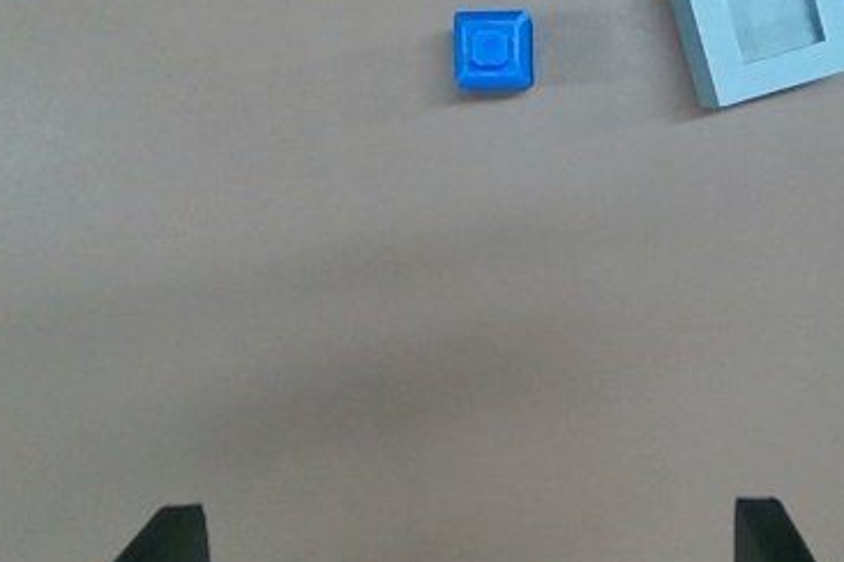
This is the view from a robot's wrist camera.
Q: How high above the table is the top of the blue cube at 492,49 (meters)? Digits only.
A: 0.077
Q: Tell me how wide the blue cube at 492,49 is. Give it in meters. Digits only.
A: 0.045
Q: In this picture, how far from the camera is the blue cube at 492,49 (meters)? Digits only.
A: 0.526
